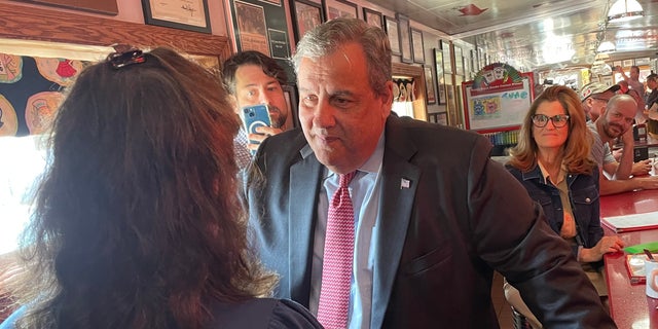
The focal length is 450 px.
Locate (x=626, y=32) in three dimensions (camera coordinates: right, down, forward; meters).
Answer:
(5.98, -2.66, 9.13)

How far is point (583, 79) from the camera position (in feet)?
51.4

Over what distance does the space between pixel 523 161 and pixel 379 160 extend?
1.32m

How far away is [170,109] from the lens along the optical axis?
23.3 inches

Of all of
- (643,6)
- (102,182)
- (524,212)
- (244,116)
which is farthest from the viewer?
(643,6)

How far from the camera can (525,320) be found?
185 centimetres

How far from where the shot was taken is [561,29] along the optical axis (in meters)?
7.20

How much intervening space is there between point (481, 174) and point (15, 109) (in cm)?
161

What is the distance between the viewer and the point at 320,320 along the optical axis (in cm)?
118

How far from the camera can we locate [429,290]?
1.13 m

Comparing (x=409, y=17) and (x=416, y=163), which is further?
(x=409, y=17)

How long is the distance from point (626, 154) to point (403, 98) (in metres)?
2.33

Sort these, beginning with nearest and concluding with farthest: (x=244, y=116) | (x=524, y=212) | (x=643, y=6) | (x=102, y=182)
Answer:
(x=102, y=182), (x=524, y=212), (x=244, y=116), (x=643, y=6)

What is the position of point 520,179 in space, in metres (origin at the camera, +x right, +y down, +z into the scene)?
(0.94, 0.07, 2.23)

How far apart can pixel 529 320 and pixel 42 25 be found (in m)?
2.04

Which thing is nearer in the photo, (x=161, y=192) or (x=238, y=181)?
(x=161, y=192)

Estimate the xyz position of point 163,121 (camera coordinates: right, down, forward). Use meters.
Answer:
(-0.21, -0.05, 0.58)

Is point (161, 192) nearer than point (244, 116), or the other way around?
point (161, 192)

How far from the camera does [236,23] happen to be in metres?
2.61

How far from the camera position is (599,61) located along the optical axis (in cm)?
1467

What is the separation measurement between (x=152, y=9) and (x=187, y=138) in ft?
5.72

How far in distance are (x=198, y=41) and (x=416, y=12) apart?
3.29 m

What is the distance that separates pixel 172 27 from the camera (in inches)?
85.4
